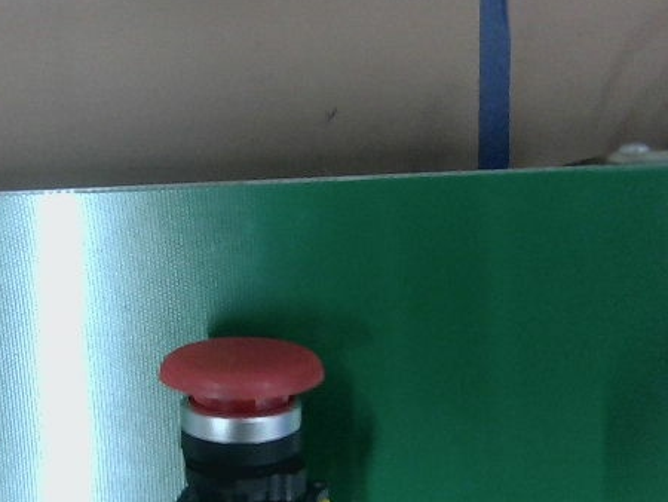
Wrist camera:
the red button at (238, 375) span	3.9 cm.
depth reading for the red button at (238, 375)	15.7 cm.
